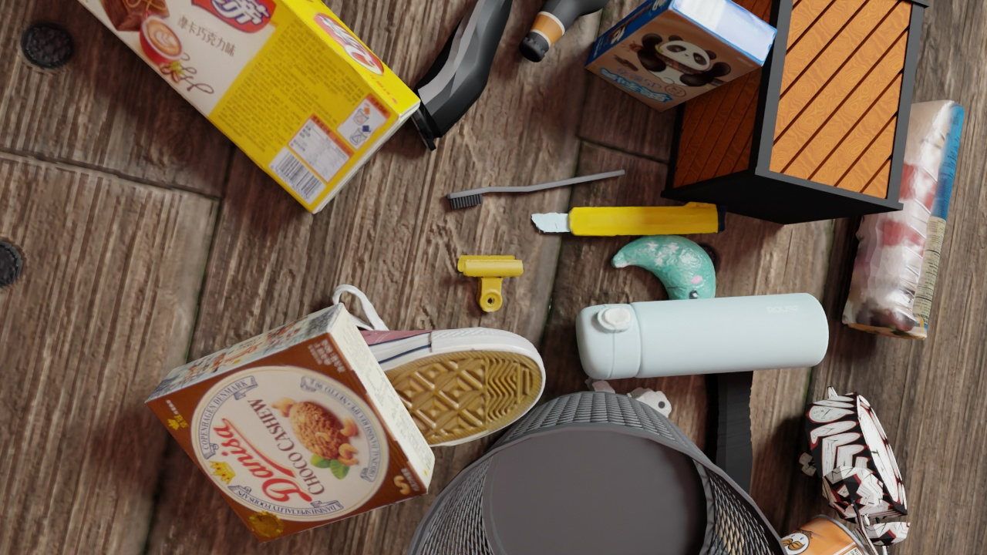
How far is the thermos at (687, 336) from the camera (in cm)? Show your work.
Edges: (576, 342), (827, 326)
True span parallel to the image plane: about 21.7 cm
Span in the image = sqrt((827 - 576)^2 + (342 - 326)^2) = 252 px
Focal length: about 710 px
Distance from the camera = focal length * true span / span in the image = 710 * 21.7 / 252 = 61.1 cm
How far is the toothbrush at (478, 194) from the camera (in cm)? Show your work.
Edges: (448, 202), (625, 172)
True span parallel to the image plane: about 15.8 cm
Span in the image = sqrt((625 - 448)^2 + (202 - 172)^2) = 180 px
Distance from the camera = focal length * true span / span in the image = 710 * 15.8 / 180 = 62.3 cm
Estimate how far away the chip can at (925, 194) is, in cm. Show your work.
Edges: (926, 102), (883, 335)
True span parallel to the image plane: about 23.2 cm
Span in the image = sqrt((926 - 883)^2 + (335 - 102)^2) = 237 px
Distance from the camera = focal length * true span / span in the image = 710 * 23.2 / 237 = 69.5 cm
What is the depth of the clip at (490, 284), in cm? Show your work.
Edges: (456, 268), (523, 268)
True span parallel to the image plane: about 5.7 cm
Span in the image = 523 - 456 = 67 px
Distance from the camera = focal length * true span / span in the image = 710 * 5.7 / 67 = 60.4 cm
